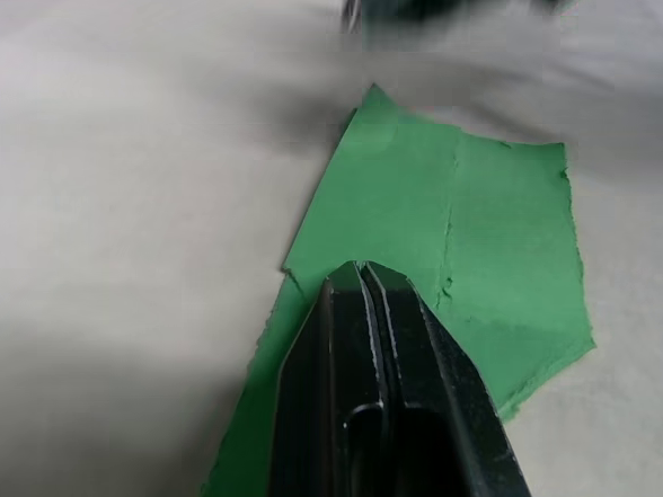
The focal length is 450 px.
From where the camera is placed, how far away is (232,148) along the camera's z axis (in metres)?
0.135

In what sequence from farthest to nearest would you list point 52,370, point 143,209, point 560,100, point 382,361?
point 560,100, point 143,209, point 52,370, point 382,361

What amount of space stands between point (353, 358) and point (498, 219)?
7.4 centimetres

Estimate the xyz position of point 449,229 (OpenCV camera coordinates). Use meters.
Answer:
(0.031, -0.005, 0.117)

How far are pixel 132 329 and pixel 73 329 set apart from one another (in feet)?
0.041

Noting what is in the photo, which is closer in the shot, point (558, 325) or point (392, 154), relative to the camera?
point (558, 325)

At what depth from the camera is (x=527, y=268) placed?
0.109 metres

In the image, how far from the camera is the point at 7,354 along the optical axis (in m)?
0.088

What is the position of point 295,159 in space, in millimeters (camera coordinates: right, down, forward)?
(-11, -27, 135)

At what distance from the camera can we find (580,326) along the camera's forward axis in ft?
0.337

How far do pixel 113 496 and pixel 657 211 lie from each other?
6.12 inches

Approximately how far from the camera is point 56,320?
0.094 metres

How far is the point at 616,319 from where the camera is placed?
0.106 metres

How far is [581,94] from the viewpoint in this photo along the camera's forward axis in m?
0.173

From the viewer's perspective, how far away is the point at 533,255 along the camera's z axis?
112 millimetres

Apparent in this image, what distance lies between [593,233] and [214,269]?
0.103 metres

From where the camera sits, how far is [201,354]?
0.091 m

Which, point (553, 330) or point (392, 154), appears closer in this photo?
point (553, 330)

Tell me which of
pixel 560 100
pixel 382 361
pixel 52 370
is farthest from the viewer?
pixel 560 100

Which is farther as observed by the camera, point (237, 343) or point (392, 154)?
point (392, 154)

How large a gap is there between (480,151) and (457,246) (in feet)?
0.139

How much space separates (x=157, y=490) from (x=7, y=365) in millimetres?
41

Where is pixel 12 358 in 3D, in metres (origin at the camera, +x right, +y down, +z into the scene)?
(-0.064, 0.022, 0.087)
